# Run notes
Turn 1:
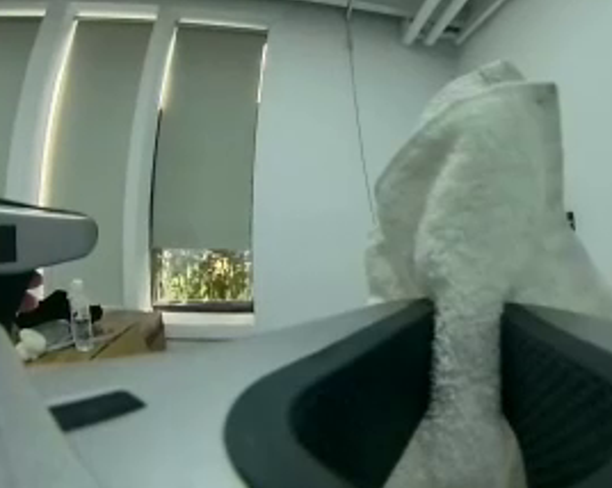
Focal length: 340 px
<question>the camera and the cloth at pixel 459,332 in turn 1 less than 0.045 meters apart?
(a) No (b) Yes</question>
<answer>a</answer>
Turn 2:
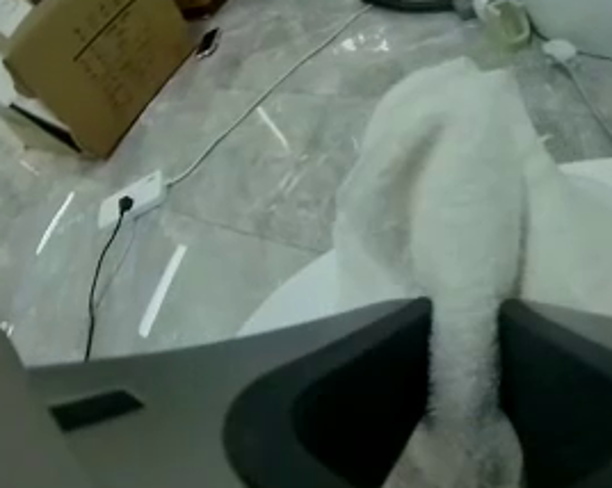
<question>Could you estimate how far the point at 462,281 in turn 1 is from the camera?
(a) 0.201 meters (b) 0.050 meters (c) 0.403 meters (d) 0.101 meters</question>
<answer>d</answer>
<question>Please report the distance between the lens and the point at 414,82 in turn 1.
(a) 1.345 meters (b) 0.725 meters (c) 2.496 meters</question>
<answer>c</answer>
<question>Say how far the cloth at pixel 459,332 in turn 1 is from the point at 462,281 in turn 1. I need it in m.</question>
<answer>0.015 meters</answer>
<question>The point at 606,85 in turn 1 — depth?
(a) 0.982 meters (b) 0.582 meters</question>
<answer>a</answer>
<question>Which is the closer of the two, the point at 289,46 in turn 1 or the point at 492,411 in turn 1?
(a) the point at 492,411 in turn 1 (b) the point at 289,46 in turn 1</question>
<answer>a</answer>
